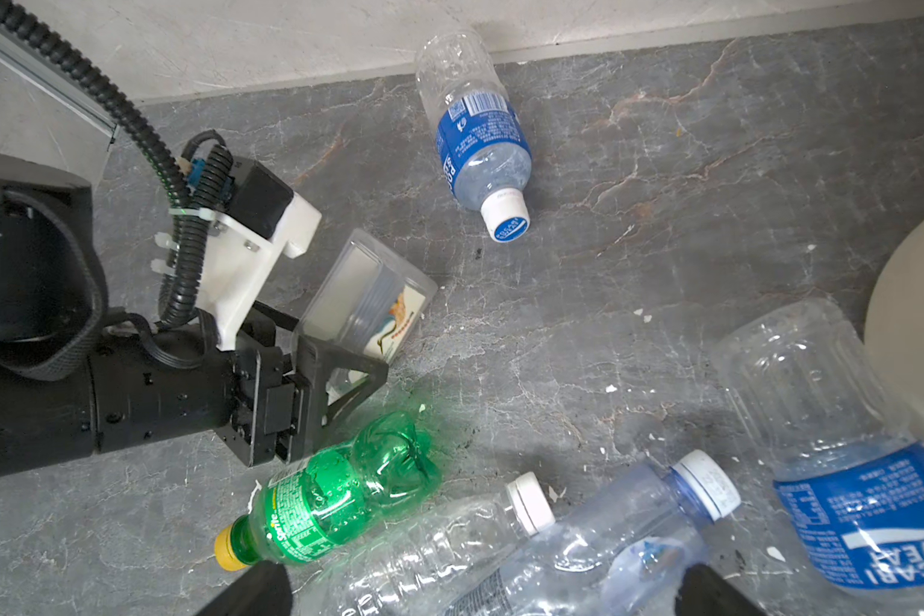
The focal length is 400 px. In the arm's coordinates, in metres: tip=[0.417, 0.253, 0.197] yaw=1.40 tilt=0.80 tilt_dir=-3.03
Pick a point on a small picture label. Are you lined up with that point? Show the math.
Small picture label: at (398, 321)
Going straight down, the gripper lands at: (551, 521)
Offset right in the image ≈ -0.097 m
Offset up in the image ≈ 0.120 m
Image right, in the arm's axes = (cos(yaw), sin(yaw)) = (cos(1.40), sin(1.40)) = (0.170, 0.985)
Image up, in the arm's axes = (-sin(yaw), cos(yaw)) = (-0.985, 0.170)
Move = offset right × image right + offset up × image up = -0.097 × (0.170, 0.985) + 0.120 × (-0.985, 0.170) = (-0.135, -0.075) m
Goal = tip + move = (0.417, 0.253) + (-0.135, -0.075) = (0.282, 0.178) m
Length of the move = √((-0.135)² + (-0.075)²) = 0.154 m
Lined up (within 0.02 m)? 0.154 ≥ 0.02, so no
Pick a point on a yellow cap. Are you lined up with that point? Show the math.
Yellow cap: at (228, 550)
Going straight down, the gripper lands at: (551, 521)
Offset right in the image ≈ -0.218 m
Offset up in the image ≈ -0.019 m
Image right, in the arm's axes = (cos(yaw), sin(yaw)) = (cos(1.40), sin(1.40)) = (0.170, 0.985)
Image up, in the arm's axes = (-sin(yaw), cos(yaw)) = (-0.985, 0.170)
Move = offset right × image right + offset up × image up = -0.218 × (0.170, 0.985) + (-0.019) × (-0.985, 0.170) = (-0.018, -0.218) m
Goal = tip + move = (0.417, 0.253) + (-0.018, -0.218) = (0.399, 0.035) m
Length of the move = √((-0.018)² + (-0.218)²) = 0.219 m
Lined up (within 0.02 m)? 0.219 ≥ 0.02, so no
